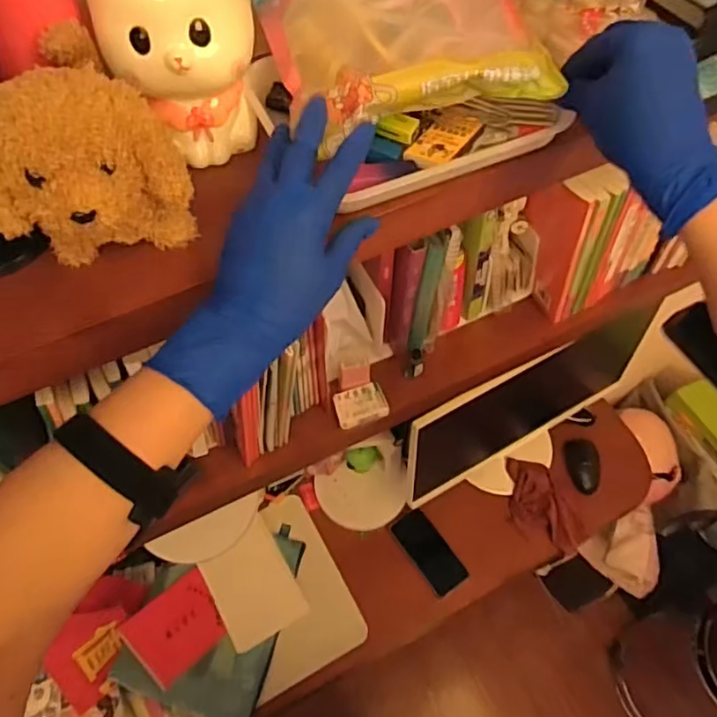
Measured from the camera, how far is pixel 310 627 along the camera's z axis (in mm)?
1068

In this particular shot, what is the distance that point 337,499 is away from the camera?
1.177 metres

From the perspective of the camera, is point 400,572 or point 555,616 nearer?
point 400,572

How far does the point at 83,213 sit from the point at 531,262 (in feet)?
1.941

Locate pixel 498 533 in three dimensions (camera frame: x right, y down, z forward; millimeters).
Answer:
(264, 328, 1141)

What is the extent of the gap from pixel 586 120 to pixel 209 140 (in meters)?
0.272

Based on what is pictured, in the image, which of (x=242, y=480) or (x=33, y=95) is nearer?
(x=33, y=95)

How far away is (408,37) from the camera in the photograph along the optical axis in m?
0.404

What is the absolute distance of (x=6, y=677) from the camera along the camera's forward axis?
288 millimetres

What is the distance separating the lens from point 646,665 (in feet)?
5.254

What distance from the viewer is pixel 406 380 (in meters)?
0.791

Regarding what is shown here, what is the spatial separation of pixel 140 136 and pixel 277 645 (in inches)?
36.86

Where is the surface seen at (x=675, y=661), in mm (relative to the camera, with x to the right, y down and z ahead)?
(811, 777, 1556)

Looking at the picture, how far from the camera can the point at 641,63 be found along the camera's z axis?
1.214 ft

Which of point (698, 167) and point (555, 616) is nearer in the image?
point (698, 167)

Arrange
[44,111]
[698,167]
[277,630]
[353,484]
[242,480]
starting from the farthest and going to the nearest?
[353,484], [277,630], [242,480], [698,167], [44,111]

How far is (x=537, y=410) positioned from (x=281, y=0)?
1034mm

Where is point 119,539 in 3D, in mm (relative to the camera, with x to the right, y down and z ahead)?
(-131, 99, 333)

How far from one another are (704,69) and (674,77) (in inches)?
6.95

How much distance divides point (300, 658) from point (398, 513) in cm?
30.1

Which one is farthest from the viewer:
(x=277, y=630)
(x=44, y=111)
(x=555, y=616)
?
(x=555, y=616)

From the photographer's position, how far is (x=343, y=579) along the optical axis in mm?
1113

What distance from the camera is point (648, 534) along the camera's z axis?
138.6 cm
